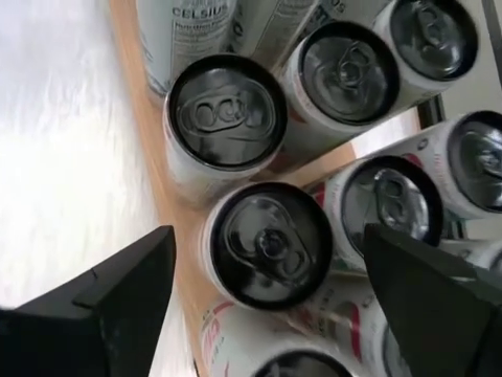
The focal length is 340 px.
Prompt: Is it the white canned beverage at (472,151) or the can at (381,192) that's closer to the gripper fingers?
Response: The can, it's closer.

